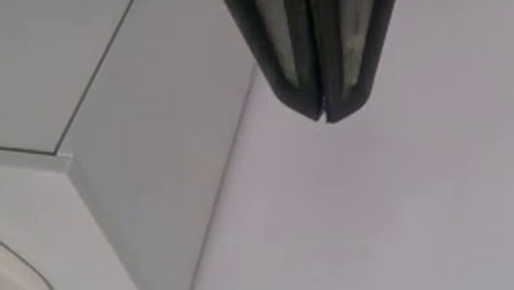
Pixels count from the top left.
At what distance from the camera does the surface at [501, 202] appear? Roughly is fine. 51 cm
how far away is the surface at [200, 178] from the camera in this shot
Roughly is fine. 48 cm
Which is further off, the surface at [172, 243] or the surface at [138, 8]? the surface at [172, 243]
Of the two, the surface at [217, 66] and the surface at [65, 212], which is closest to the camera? the surface at [65, 212]
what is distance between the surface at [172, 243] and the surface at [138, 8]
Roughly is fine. 17 cm
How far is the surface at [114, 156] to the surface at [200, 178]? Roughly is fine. 15 cm
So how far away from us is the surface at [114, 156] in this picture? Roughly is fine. 34 cm
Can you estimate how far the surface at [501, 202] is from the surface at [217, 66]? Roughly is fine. 25 cm
